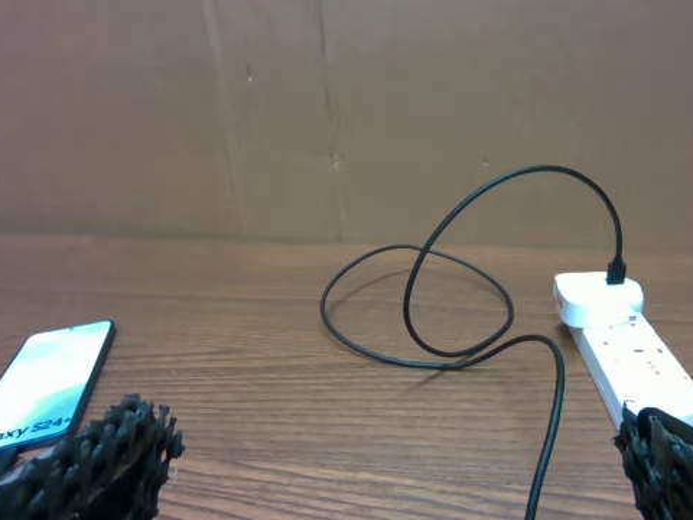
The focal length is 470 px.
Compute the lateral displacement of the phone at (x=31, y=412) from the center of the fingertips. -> Lining my fingers up with the phone at (x=31, y=412) takes a sideways move of 29 cm left.
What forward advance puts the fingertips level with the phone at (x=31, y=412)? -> Ignoring sideways offset, the phone at (x=31, y=412) is ahead of the fingertips along the gripper's axis by 20 cm.
